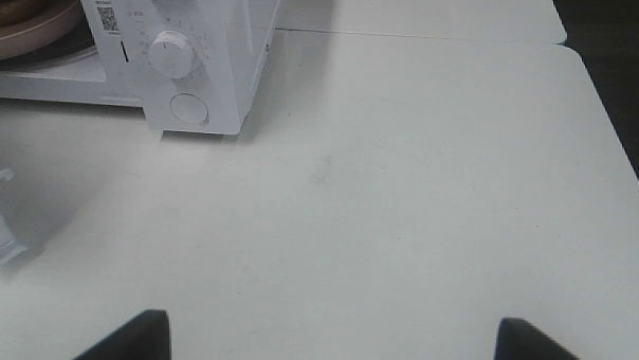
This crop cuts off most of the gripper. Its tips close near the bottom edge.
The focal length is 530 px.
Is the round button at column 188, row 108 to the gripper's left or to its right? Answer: left
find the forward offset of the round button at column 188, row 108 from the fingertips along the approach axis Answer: approx. 16.2 inches
